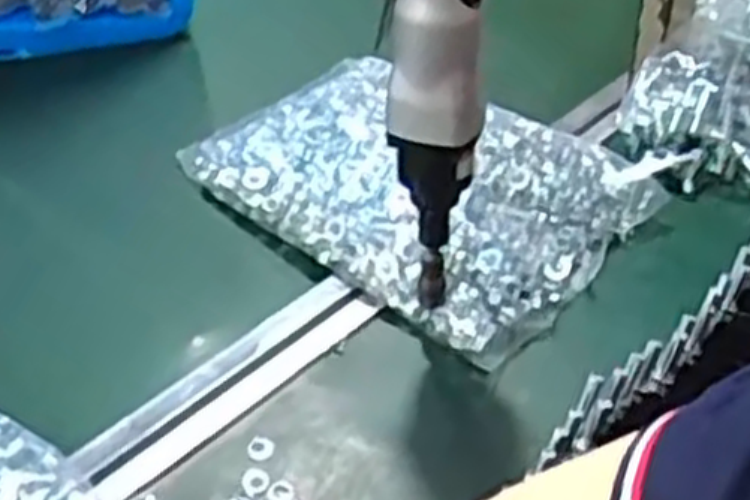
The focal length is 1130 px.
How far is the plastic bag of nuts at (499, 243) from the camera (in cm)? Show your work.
Edge pixels: (177, 154), (666, 200)
Physical size ≈ 32.9 cm
Size in the image = √((666 - 177)² + (200 - 154)²) = 491 px
Distance from the camera = focal length × physical size / size in the image = 1130 × 32.9 / 491 = 75.7 cm
